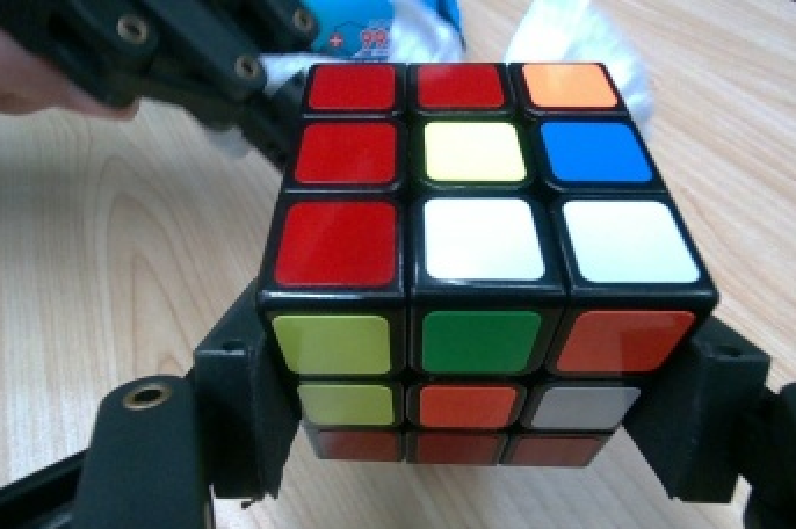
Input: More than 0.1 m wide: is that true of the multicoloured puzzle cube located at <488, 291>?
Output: No.
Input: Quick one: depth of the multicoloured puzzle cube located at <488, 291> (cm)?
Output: 5.4 cm, roughly.
